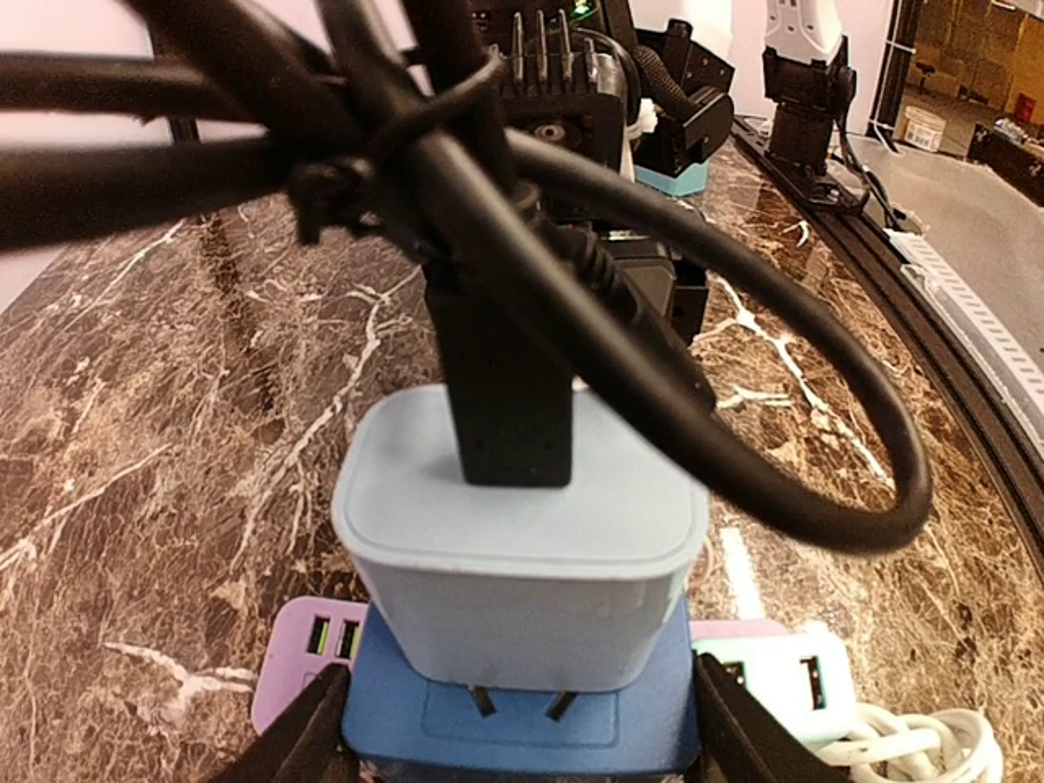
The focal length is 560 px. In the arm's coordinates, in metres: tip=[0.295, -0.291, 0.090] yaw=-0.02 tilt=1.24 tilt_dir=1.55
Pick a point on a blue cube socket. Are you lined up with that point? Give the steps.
Blue cube socket: pixel (433, 733)
Spot straight below the gripper: (521, 690)
Gap right in the picture ≈ -0.015 m
Gap up in the picture ≈ -0.010 m
Picture right, in the arm's axes = (cos(yaw), sin(yaw)) = (cos(-0.02), sin(-0.02)) = (1.000, -0.020)
Picture up, in the arm's axes = (-sin(yaw), cos(yaw)) = (0.020, 1.000)
Move = gap right * picture right + gap up * picture up = -0.015 * (1.000, -0.020) + (-0.010) * (0.020, 1.000) = (-0.015, -0.010) m
New position = tip + move = (0.295, -0.291) + (-0.015, -0.010) = (0.280, -0.301) m
Length of the move = sqrt((-0.015)^2 + (-0.010)^2) = 0.018 m
Lined up (within 0.02 m)? 0.018 < 0.02, so yes
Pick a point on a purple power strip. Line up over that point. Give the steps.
Purple power strip: pixel (317, 632)
Spot straight below the gripper: (521, 690)
Gap right in the picture ≈ -0.061 m
Gap up in the picture ≈ 0.032 m
Picture right, in the arm's axes = (cos(yaw), sin(yaw)) = (cos(-0.02), sin(-0.02)) = (1.000, -0.020)
Picture up, in the arm's axes = (-sin(yaw), cos(yaw)) = (0.020, 1.000)
Move = gap right * picture right + gap up * picture up = -0.061 * (1.000, -0.020) + 0.032 * (0.020, 1.000) = (-0.060, 0.033) m
New position = tip + move = (0.295, -0.291) + (-0.060, 0.033) = (0.235, -0.258) m
Length of the move = sqrt((-0.060)^2 + 0.033^2) = 0.068 m
Lined up before the move (within 0.02 m)? 0.068 >= 0.02, so no
